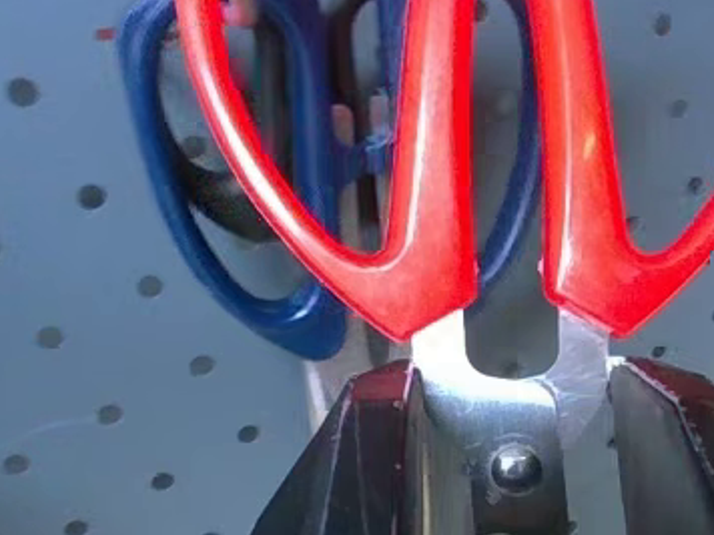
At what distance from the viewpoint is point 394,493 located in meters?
0.073

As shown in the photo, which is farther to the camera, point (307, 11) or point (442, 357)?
point (307, 11)

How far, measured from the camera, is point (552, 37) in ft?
0.329

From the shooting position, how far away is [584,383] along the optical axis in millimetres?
100

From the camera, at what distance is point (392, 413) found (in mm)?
87

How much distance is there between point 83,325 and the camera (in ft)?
0.604

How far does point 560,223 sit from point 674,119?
13.5cm

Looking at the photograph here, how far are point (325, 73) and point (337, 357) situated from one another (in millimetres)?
65

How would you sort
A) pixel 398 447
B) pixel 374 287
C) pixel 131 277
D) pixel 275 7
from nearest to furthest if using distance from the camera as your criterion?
pixel 398 447
pixel 374 287
pixel 275 7
pixel 131 277

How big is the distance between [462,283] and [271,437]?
0.399 feet

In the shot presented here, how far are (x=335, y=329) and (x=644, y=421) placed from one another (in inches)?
3.35

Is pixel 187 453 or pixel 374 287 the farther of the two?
pixel 187 453

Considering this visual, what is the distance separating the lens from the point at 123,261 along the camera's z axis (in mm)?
181

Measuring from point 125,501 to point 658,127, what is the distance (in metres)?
0.172

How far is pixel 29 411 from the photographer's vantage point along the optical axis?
0.189 meters

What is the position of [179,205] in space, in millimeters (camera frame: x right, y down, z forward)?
(-32, -11, 153)

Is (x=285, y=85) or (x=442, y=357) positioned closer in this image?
(x=442, y=357)

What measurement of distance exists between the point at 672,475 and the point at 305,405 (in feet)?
0.441

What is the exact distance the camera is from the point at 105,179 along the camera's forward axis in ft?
0.571

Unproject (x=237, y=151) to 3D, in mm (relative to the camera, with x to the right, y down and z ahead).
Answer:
(-15, -15, 106)

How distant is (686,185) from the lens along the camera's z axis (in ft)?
0.724

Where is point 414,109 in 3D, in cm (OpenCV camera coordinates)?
(0.7, -2.0, 10.2)

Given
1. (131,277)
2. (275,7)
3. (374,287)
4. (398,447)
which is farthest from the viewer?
(131,277)
